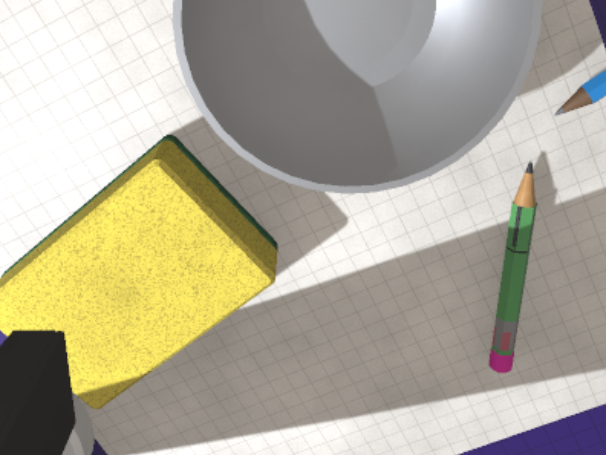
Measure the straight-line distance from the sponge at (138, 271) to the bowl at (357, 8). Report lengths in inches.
approx 5.4 inches
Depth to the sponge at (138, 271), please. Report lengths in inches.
11.8 inches or so.
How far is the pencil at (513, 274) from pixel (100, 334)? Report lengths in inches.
Somewhere around 7.2 inches.
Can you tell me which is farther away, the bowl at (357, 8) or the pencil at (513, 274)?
the pencil
